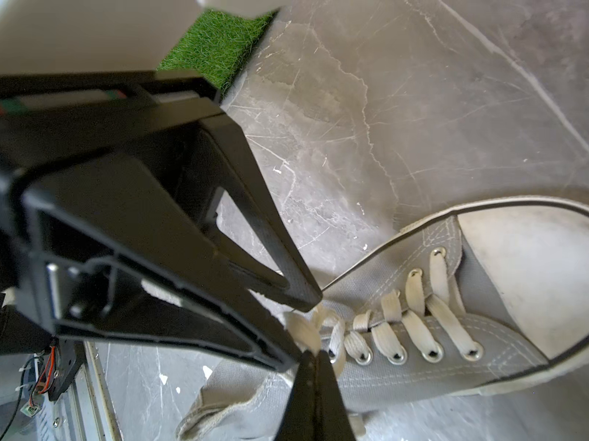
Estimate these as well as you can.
Q: I want to point straight at the grey canvas sneaker at (505, 288). In my camera view, up or down?
A: up
Q: Along the approach direction, how far must the gripper still advance to reach the grey canvas sneaker at (505, 288)? Measure in mm. Write numbers in words.
A: twenty-seven millimetres
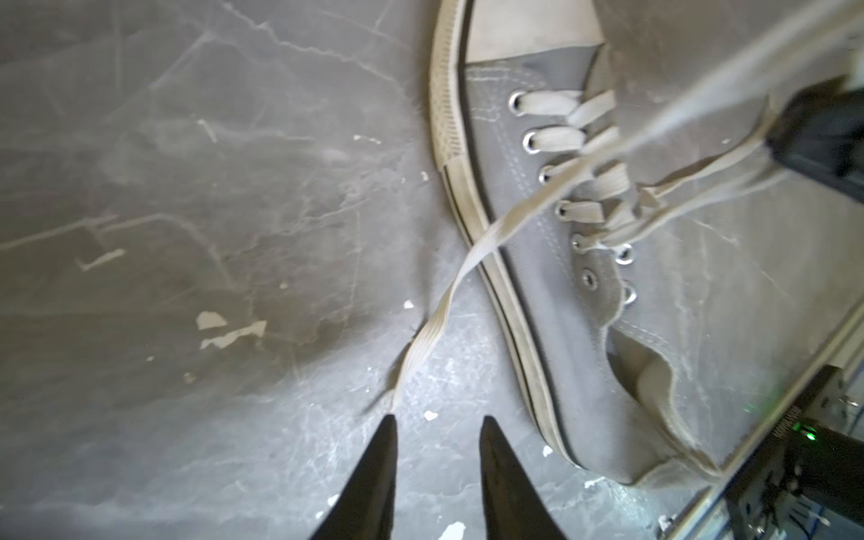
Q: I want to point straight at the sneaker at (604, 317). In my camera view, up or down?
A: up
Q: Along the approach direction, how far must the gripper still advance to reach the sneaker at (604, 317)? Measure in mm. Write numbers in words.
A: forty-one millimetres
